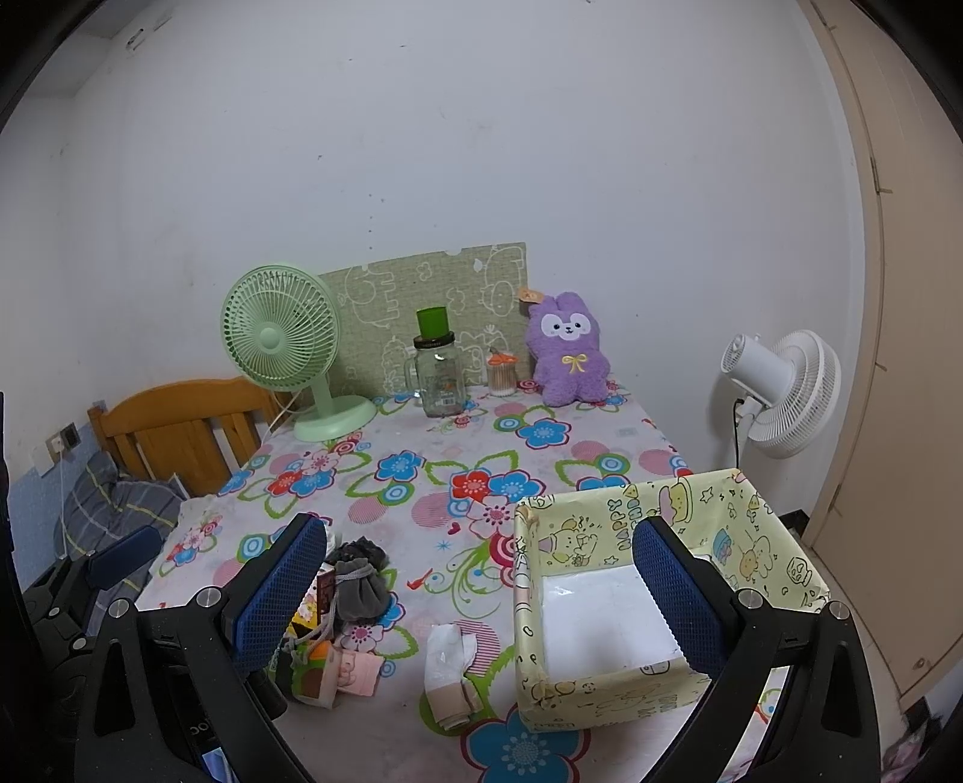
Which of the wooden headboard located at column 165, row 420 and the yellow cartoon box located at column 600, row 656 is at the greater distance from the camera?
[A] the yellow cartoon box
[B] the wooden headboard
[B] the wooden headboard

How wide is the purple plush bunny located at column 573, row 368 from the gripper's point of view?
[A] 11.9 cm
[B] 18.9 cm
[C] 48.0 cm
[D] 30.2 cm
[A] 11.9 cm

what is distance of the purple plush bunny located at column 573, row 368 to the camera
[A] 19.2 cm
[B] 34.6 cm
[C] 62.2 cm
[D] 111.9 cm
[C] 62.2 cm

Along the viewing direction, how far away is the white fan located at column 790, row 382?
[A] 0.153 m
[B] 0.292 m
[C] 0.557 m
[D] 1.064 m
[C] 0.557 m

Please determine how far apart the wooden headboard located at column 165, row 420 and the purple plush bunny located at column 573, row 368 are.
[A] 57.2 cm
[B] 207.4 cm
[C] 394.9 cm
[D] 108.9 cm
[D] 108.9 cm

